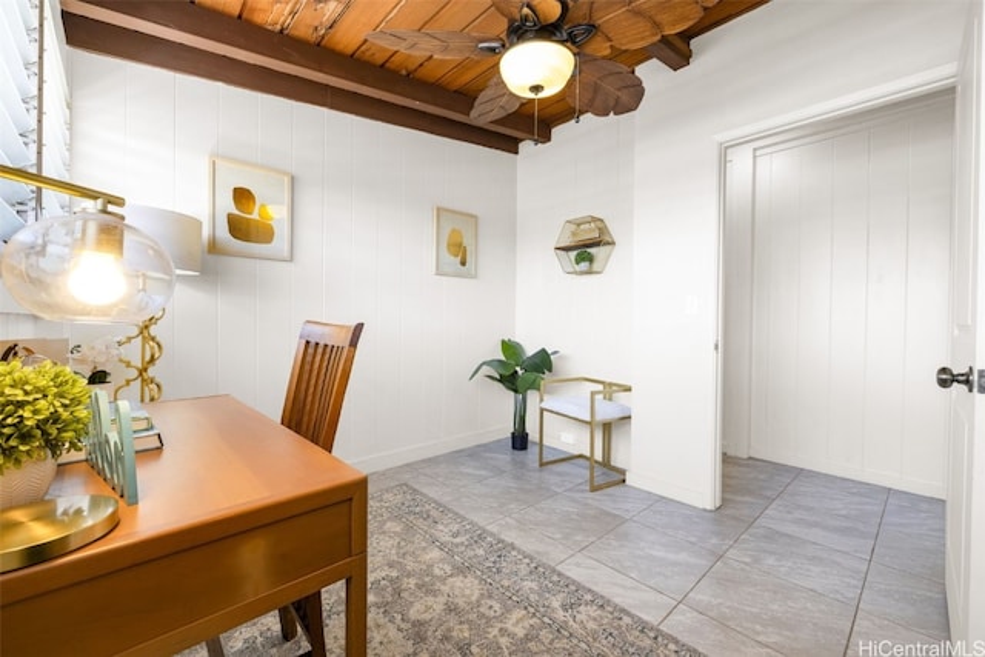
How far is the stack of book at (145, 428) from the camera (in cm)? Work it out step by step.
Endpoints: (140, 404), (147, 451)
Actual size: about 11.0 cm
Size in the image = sqrt((147 - 140)^2 + (451 - 404)^2) = 48 px
Focal length: about 430 px
Depth = focal length * actual size / size in the image = 430 * 11.0 / 48 = 98.5 cm
